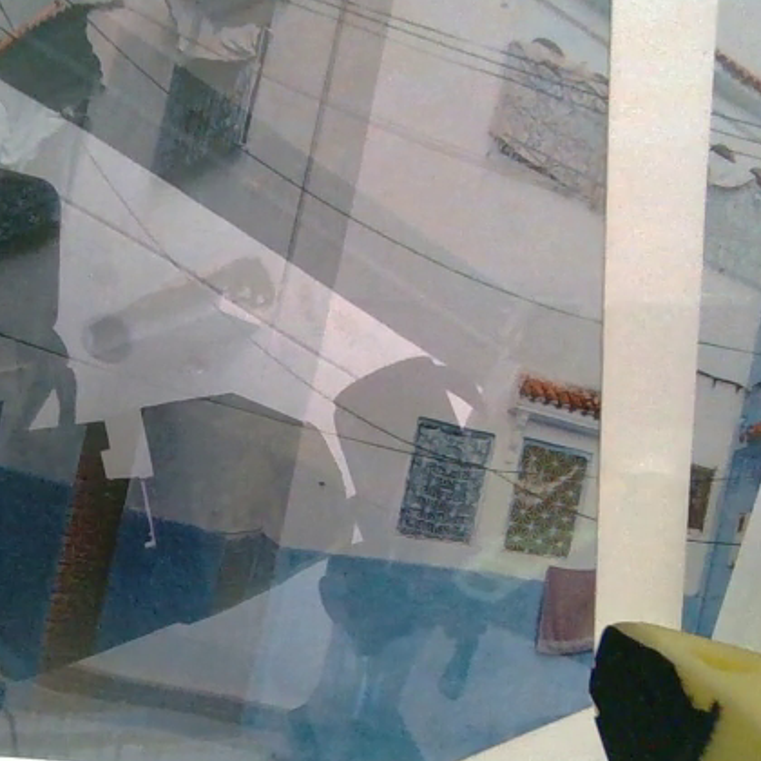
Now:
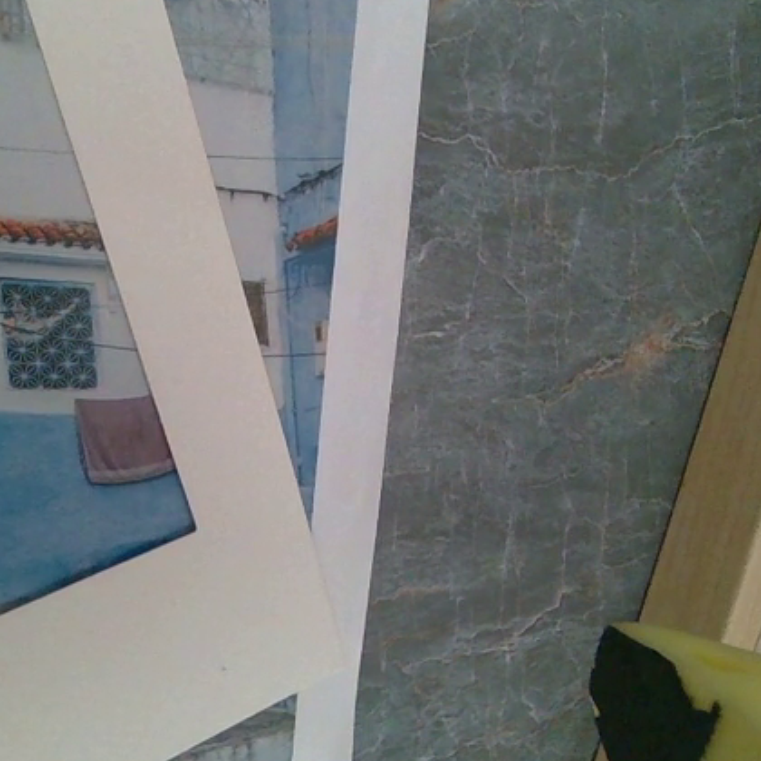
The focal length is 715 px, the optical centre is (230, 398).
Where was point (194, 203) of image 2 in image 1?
[685, 387]
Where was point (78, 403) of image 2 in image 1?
[550, 570]
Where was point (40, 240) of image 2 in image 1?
[565, 405]
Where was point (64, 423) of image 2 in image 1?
[534, 589]
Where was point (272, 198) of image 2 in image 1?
[742, 390]
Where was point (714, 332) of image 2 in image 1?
out of view
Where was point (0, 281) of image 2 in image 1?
[525, 442]
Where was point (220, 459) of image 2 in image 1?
hidden
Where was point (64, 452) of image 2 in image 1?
[526, 618]
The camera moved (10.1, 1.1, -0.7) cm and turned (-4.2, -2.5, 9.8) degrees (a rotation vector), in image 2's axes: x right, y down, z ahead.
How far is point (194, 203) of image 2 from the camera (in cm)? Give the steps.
In image 1: (685, 387)
Lens distortion: small
Corrected for the turn = (685, 387) rotated by (4.2, 2.5, -9.8) degrees = (720, 250)
Parallax in x = 720 − 194 = 526 px
Pixels from centre = 720 − 230 = 490 px
Depth = (focal length × move right − pixels from centre × move ahead) ÷ parallax = (715 × 10.1 − 490 × (-0.7)) ÷ 526 = (7221.5 − (-343)) ÷ 526 = 7564.5 ÷ 526 = 14.4 cm
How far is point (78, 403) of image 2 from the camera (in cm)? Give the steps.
In image 1: (550, 570)
Lens distortion: small
Corrected for the turn = (550, 570) rotated by (4.2, 2.5, -9.8) degrees = (605, 459)
Parallax in x = 605 − 78 = 527 px
Pixels from centre = 605 − 230 = 375 px
Depth = (focal length × move right − pixels from centre × move ahead) ÷ parallax = (715 × 10.1 − 375 × (-0.7)) ÷ 527 = (7221.5 − (-262.5)) ÷ 527 = 7484 ÷ 527 = 14.2 cm
